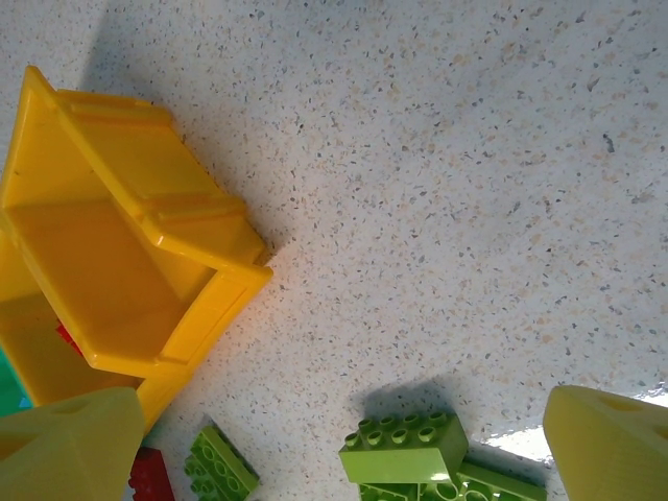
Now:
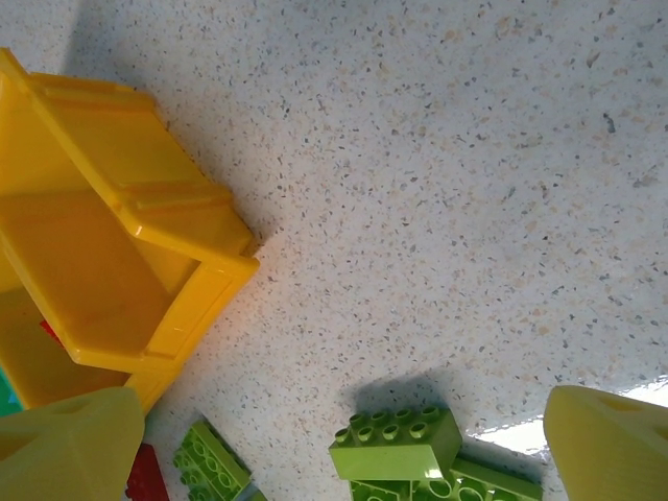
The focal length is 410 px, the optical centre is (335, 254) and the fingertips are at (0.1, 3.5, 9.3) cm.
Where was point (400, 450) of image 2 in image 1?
[409, 453]
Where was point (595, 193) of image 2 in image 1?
[596, 208]
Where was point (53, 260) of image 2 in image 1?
[71, 267]
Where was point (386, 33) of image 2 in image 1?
[397, 56]
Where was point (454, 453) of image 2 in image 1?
[461, 457]
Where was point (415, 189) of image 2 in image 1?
[424, 202]
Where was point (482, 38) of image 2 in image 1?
[489, 62]
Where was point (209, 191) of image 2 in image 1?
[224, 202]
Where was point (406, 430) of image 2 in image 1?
[415, 434]
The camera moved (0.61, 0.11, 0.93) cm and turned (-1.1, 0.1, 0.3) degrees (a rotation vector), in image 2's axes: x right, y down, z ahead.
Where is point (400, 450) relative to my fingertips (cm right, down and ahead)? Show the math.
Match in image 1: (409, 453)
Lens distortion: small
Without the rotation = (409, 453) rotated by (1.1, -0.1, -0.3) degrees = (409, 443)
Shift in x = 409 − 400 = 9 px, too small to triangulate
Estimated depth ≈ 19.9 cm
Right of the camera = (x − centre x) × depth ÷ focal length = (400 − 335) × 19.9 ÷ 410 = 3.2 cm
Down from the camera = (y − centre y) × depth ÷ focal length = (450 − 254) × 19.9 ÷ 410 = 9.5 cm
From the fingertips = (right, down, depth) − fingertips = (3.2, 9.5, 19.9) − (0.1, 3.5, 9.3) = (3.1, 6.0, 10.6) cm
Would closing now pinch that exact spot? no
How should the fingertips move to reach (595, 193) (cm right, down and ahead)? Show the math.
Match in image 1: (596, 208)
Lens distortion: small
Without the rotation = (596, 208) rotated by (1.1, -0.1, -0.3) degrees = (595, 199)
Shift in y = 199 − 193 = 6 px, too small to triangulate
Estimated depth ≈ 16.0 cm
Right of the camera ≈ 10.3 cm
Down from the camera ≈ -2.4 cm
From the fingertips = (right, down, depth) − fingertips = (10.3, -2.4, 16.0) − (0.1, 3.5, 9.3) = (10.2, -5.9, 6.7) cm
Would closing now pinch that exact spot? no
